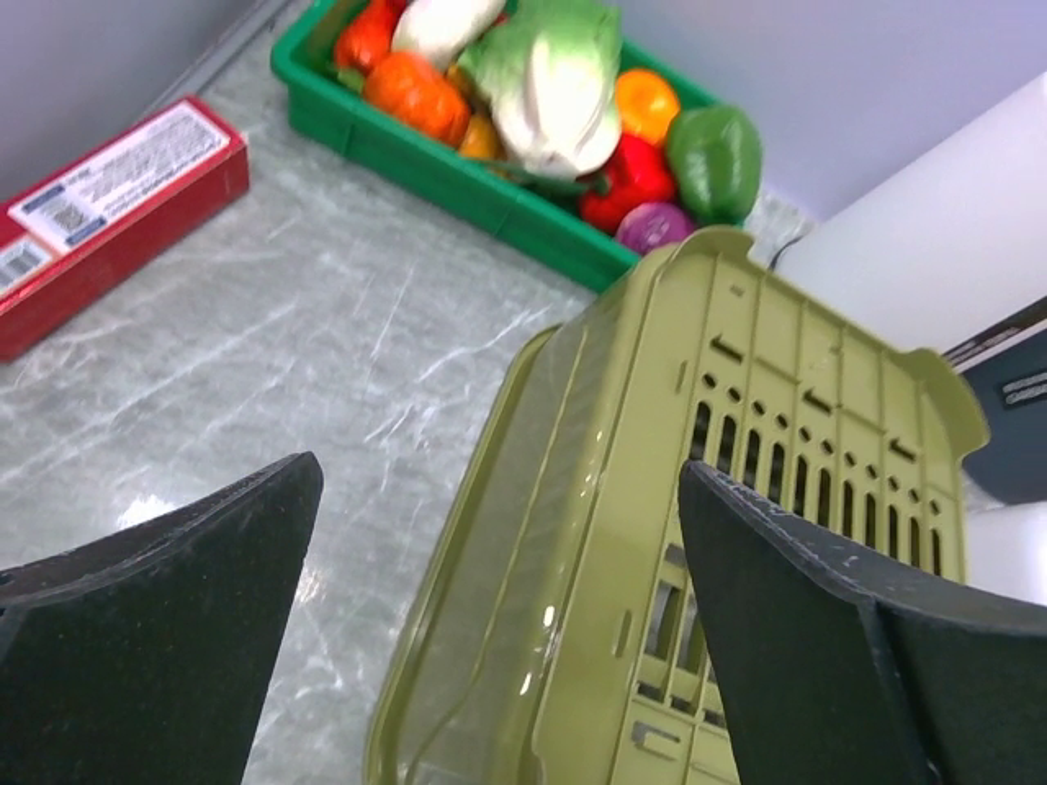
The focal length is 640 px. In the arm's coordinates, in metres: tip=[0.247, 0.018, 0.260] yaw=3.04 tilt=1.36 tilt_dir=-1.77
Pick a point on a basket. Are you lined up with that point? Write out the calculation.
Basket: pixel (550, 663)
Where the gripper would land if lowered straight down: (328, 610)
Gap right in the picture ≈ 0.064 m
Gap up in the picture ≈ -0.034 m
Picture right, in the arm's axes = (cos(yaw), sin(yaw)) = (cos(3.04), sin(3.04)) = (-0.995, 0.101)
Picture up, in the arm's axes = (-sin(yaw), cos(yaw)) = (-0.101, -0.995)
Move = gap right × picture right + gap up × picture up = 0.064 × (-0.995, 0.101) + (-0.034) × (-0.101, -0.995) = (-0.060, 0.040) m
Target = tip + move = (0.247, 0.018) + (-0.060, 0.040) = (0.187, 0.058) m
Length of the move = √((-0.060)² + 0.040²) = 0.072 m
Lined up (within 0.02 m)? 0.072 ≥ 0.02, so no
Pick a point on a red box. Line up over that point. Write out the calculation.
Red box: pixel (85, 228)
Where the gripper would land if lowered straight down: (328, 610)
Gap right in the picture ≈ -0.163 m
Gap up in the picture ≈ 0.182 m
Picture right, in the arm's axes = (cos(yaw), sin(yaw)) = (cos(3.04), sin(3.04)) = (-0.995, 0.101)
Picture up, in the arm's axes = (-sin(yaw), cos(yaw)) = (-0.101, -0.995)
Move = gap right × picture right + gap up × picture up = -0.163 × (-0.995, 0.101) + 0.182 × (-0.101, -0.995) = (0.144, -0.198) m
Target = tip + move = (0.247, 0.018) + (0.144, -0.198) = (0.391, -0.180) m
Length of the move = √(0.144² + (-0.198)²) = 0.245 m
Lined up before the move (within 0.02 m)? 0.245 ≥ 0.02, so no
